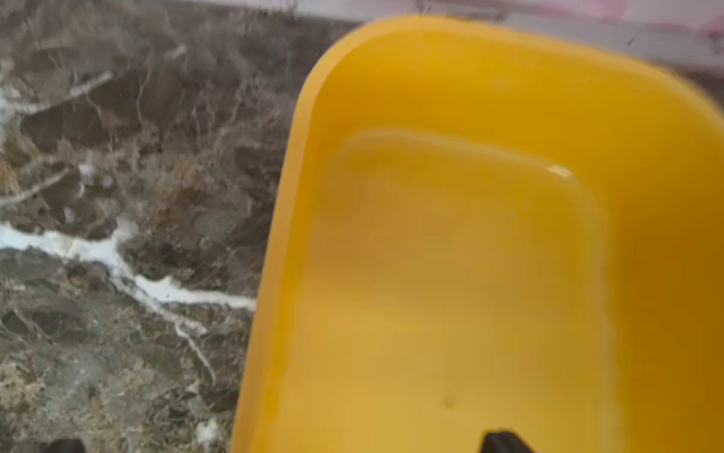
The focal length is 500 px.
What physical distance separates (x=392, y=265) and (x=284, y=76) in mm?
99

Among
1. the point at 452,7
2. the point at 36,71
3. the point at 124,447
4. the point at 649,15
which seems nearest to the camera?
the point at 124,447

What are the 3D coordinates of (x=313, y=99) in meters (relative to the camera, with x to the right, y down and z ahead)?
(-0.017, -0.041, 0.167)

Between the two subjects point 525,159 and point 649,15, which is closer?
point 525,159

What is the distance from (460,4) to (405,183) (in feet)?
0.39

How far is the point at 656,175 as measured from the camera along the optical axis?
227 mm

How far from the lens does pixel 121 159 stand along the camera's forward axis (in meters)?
0.21

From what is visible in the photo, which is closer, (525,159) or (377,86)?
(377,86)

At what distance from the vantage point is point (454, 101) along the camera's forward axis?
22.1cm

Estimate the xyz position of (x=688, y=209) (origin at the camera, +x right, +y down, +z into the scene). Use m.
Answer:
(0.124, -0.008, 0.220)

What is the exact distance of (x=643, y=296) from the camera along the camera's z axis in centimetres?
23.6

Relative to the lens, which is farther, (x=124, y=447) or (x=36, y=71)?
(x=36, y=71)

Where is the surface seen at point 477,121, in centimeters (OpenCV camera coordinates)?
(4.9, -4.4, 23.1)

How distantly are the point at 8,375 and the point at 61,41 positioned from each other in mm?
144

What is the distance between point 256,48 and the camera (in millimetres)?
240

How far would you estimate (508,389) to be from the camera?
0.23 m

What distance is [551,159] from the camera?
248 mm

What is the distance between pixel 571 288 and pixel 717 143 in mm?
77

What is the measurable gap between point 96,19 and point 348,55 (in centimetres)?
14.1

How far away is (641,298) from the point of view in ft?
0.78

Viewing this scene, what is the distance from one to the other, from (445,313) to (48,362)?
16.5cm

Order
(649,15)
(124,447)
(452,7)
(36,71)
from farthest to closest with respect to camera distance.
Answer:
1. (649,15)
2. (452,7)
3. (36,71)
4. (124,447)

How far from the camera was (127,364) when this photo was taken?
0.19m
